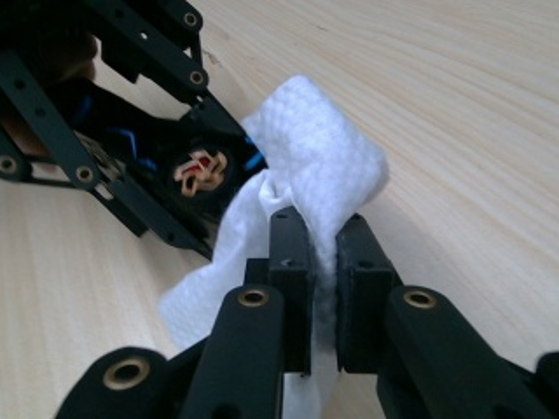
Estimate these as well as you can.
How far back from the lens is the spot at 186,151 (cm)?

Around 14.1 cm

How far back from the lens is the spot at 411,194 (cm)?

Around 17.3 cm

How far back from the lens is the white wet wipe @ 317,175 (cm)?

Around 9.6 cm

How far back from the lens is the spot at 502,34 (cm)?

Around 24.0 cm

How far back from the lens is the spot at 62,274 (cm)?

Around 18.2 cm

